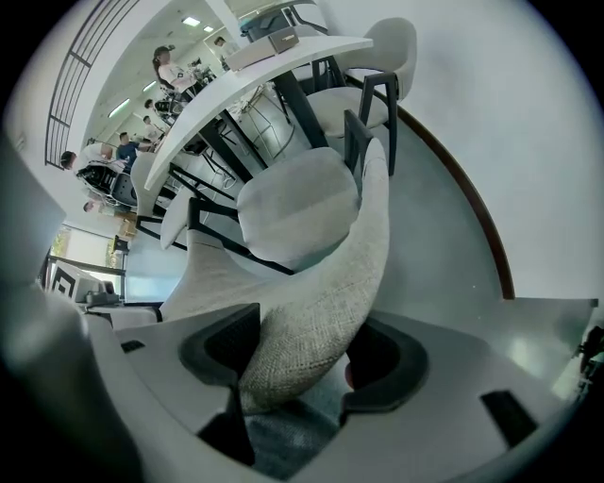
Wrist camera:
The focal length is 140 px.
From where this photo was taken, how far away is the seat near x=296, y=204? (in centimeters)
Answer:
44.9 centimeters
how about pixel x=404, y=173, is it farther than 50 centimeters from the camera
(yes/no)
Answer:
yes
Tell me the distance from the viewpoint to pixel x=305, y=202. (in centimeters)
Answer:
44.1 centimeters
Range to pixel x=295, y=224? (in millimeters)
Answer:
438 millimeters
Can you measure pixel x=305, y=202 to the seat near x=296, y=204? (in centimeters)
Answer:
2.9 centimeters
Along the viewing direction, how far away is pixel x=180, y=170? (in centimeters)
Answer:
63.7 centimeters
